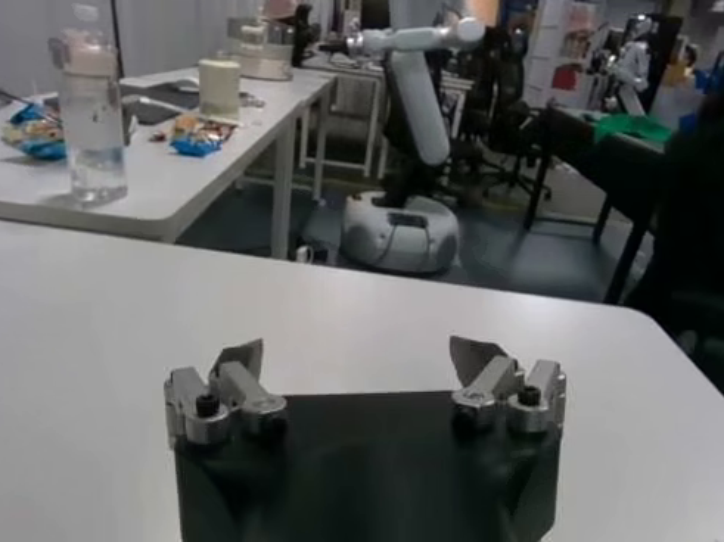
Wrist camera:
Looking through the camera, the point at (593, 346) is about 0.47 meters away.
Looking through the camera, the point at (226, 329) is about 0.43 meters away.
Looking at the point at (477, 274) and the point at (407, 97), the one further back is the point at (477, 274).
distance from the point at (593, 346) to the point at (226, 329) is roughly 0.35 meters
Of the point at (538, 279) and the point at (345, 186), the one farther from the camera is the point at (345, 186).
The distance from the camera to the point at (108, 28) comes out to 2.67 meters.
